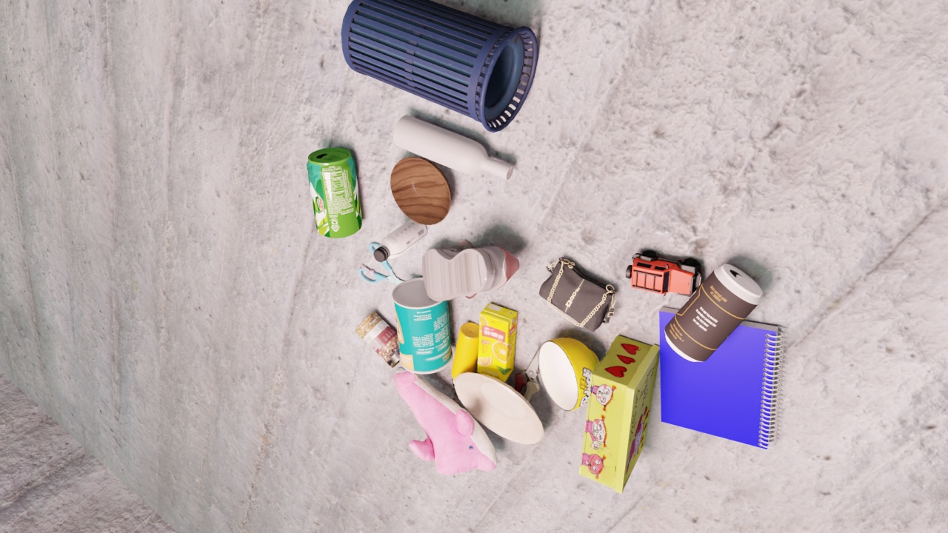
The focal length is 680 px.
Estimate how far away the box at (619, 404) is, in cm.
107.2
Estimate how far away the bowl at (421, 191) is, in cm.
112.2
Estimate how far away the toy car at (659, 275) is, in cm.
95.8
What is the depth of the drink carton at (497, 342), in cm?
119.5
